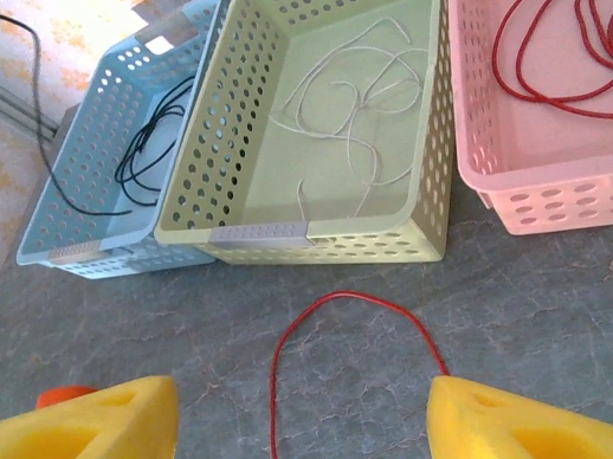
Suppose the lens faces south horizontally: is the pink basket at (553, 169) more to the east or west of the image centre?
[a] west
[b] east
=> a
For someone behind the camera facing the same way, is the pink basket at (553, 169) on their right-hand side?
[a] no
[b] yes
=> b
